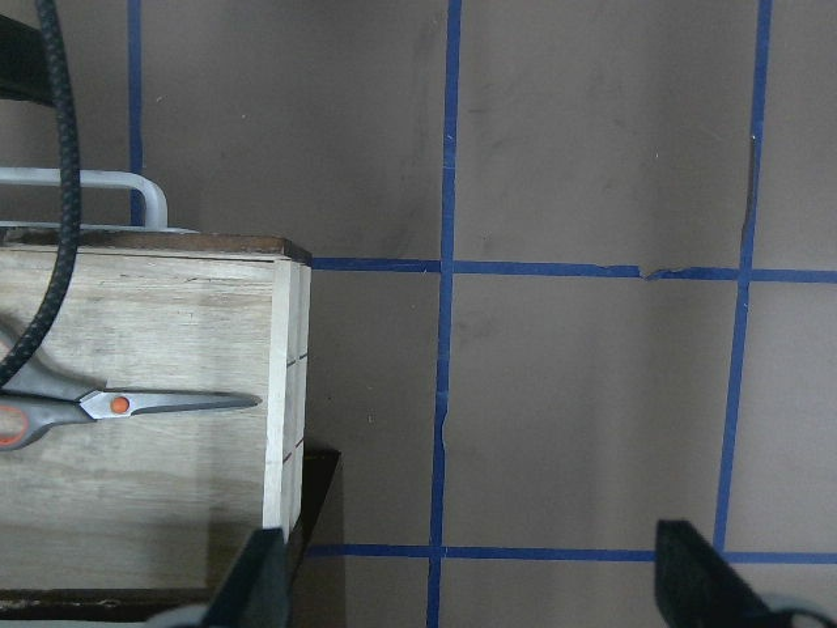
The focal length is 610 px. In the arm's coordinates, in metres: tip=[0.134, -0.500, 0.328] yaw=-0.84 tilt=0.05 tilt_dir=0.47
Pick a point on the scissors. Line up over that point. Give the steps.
Scissors: at (42, 399)
Spot straight below the gripper: (434, 365)
Error right in the image ≈ -0.235 m
Error up in the image ≈ 0.003 m
Image right, in the arm's axes = (cos(yaw), sin(yaw)) = (cos(-0.84), sin(-0.84)) = (0.667, -0.745)
Image up, in the arm's axes = (-sin(yaw), cos(yaw)) = (0.745, 0.667)
Move = error right · image right + error up · image up = -0.235 · (0.667, -0.745) + 0.003 · (0.745, 0.667) = (-0.155, 0.177) m
Goal = tip + move = (0.134, -0.500) + (-0.155, 0.177) = (-0.021, -0.323) m
Distance to move = √((-0.155)² + 0.177²) = 0.235 m
Lined up to begin with (within 0.02 m)? 0.235 ≥ 0.02, so no
